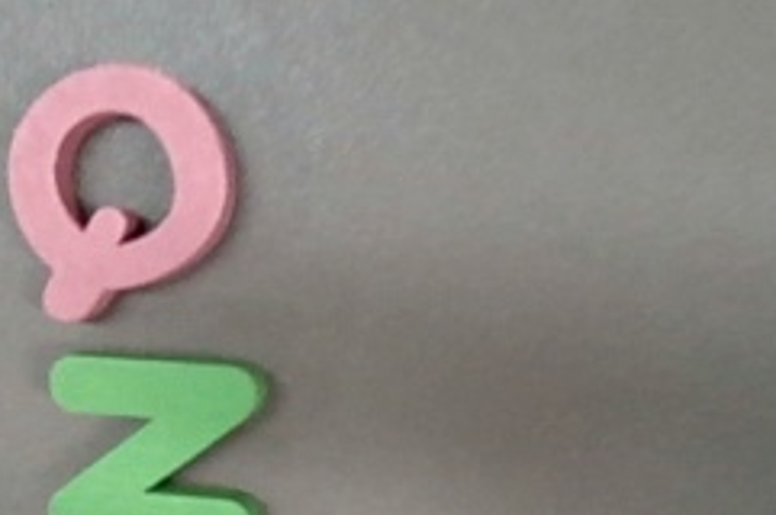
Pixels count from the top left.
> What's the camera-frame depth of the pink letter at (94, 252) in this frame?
18.7 cm
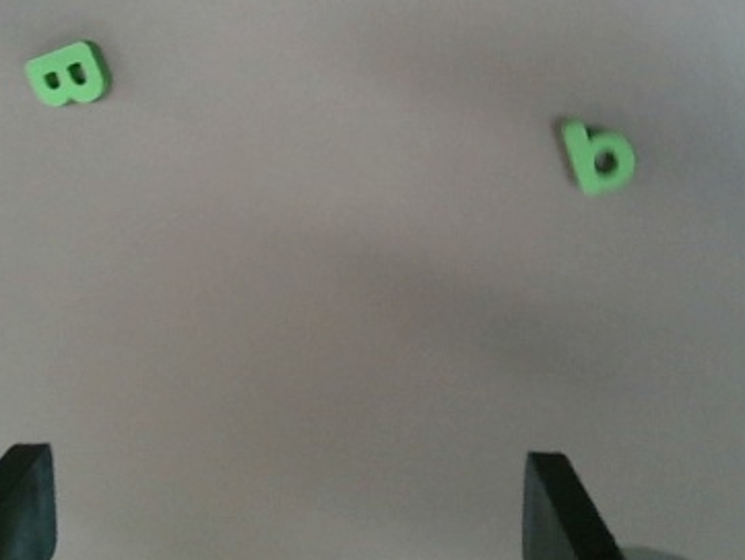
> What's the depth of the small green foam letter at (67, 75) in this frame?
35.0 cm
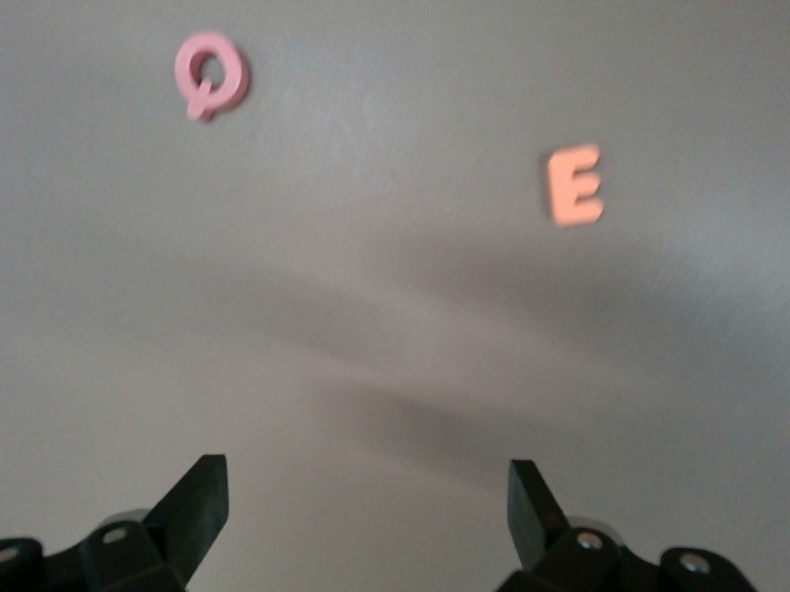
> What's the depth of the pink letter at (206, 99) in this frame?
22.3 cm
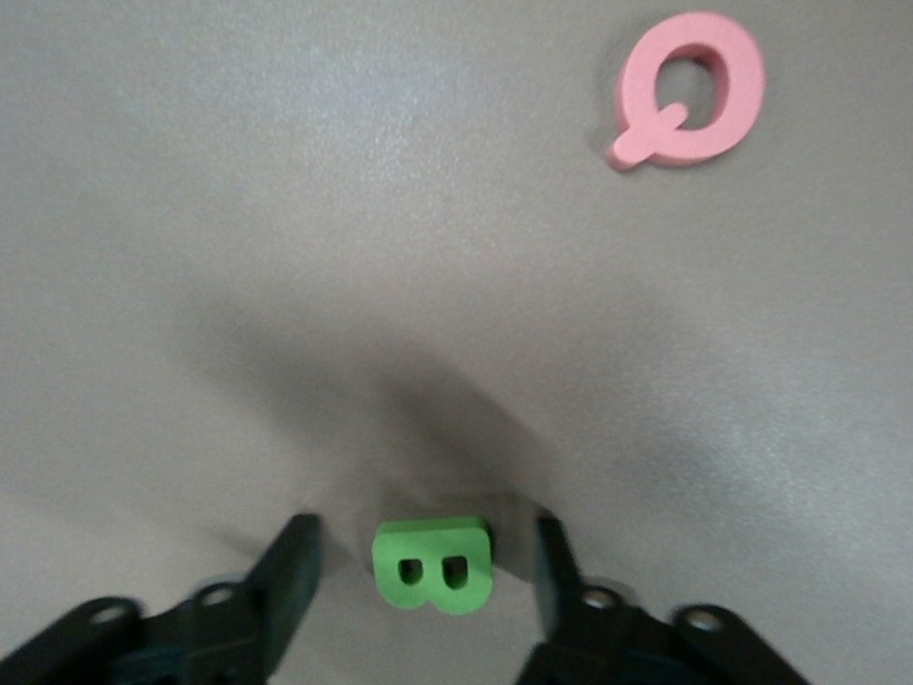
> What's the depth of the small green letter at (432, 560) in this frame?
14.5 cm
